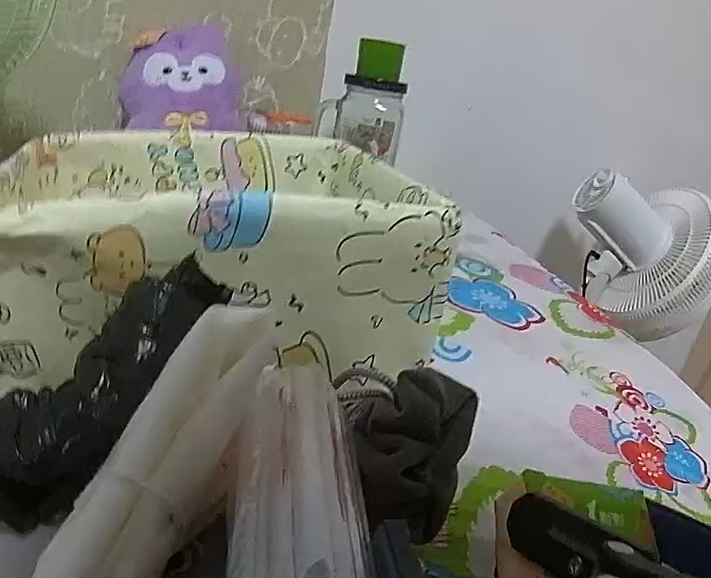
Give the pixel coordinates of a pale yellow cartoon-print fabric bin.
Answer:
(204,248)

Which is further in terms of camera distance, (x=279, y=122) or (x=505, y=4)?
(x=505, y=4)

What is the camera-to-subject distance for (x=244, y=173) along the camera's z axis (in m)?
0.32

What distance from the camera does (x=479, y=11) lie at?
705 millimetres

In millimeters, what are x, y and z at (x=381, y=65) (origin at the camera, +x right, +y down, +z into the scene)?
(34, -254, 564)

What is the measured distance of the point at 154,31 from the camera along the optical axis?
1.850 ft

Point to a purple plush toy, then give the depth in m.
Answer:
(178, 80), 0.527 m

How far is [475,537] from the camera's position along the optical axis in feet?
0.60

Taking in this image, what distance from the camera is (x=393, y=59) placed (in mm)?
564

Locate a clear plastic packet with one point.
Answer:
(300, 524)

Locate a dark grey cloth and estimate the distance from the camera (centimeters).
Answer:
[417,434], 16.3 centimeters

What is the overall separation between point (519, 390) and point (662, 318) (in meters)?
0.57

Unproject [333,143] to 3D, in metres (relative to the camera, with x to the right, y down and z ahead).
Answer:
(-0.013, -0.094, 0.334)

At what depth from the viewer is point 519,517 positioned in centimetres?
14.4

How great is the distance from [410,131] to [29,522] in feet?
2.36

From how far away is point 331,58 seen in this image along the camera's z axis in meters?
0.67

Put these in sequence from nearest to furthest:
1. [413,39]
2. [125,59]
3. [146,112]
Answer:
[146,112]
[125,59]
[413,39]

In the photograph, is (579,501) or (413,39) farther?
(413,39)

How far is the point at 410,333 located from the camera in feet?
0.75

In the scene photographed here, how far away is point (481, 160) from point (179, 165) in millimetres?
612

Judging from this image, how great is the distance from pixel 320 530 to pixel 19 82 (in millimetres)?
679

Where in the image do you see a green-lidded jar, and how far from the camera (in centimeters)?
[376,102], 57.7 centimeters

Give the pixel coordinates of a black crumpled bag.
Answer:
(74, 412)
